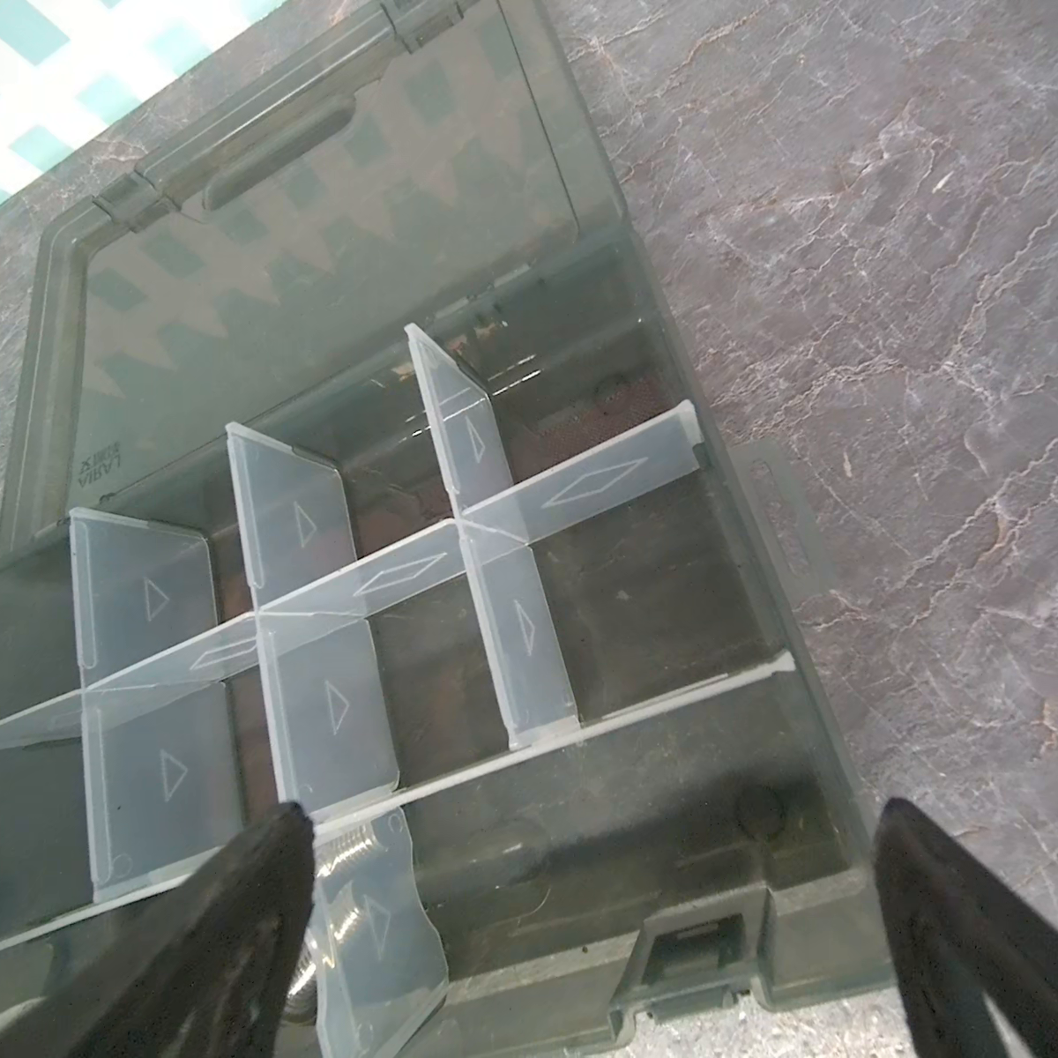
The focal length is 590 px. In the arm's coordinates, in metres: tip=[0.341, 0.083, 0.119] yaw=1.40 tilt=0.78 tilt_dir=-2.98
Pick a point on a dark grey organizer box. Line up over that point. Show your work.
Dark grey organizer box: pixel (651, 868)
Spot straight below the gripper: (690, 759)
Error right in the picture ~ -0.014 m
Error up in the picture ~ -0.031 m
Picture right, in the arm's axes = (cos(yaw), sin(yaw)) = (cos(1.40), sin(1.40)) = (0.170, 0.985)
Picture up, in the arm's axes = (-sin(yaw), cos(yaw)) = (-0.985, 0.170)
Move = error right * picture right + error up * picture up = -0.014 * (0.170, 0.985) + (-0.031) * (-0.985, 0.170) = (0.028, -0.019) m
Goal = tip + move = (0.341, 0.083) + (0.028, -0.019) = (0.369, 0.064) m
Distance to move = sqrt(0.028**2 + (-0.019)**2) = 0.034 m
Lined up to begin with (within 0.02 m)? 0.034 >= 0.02, so no
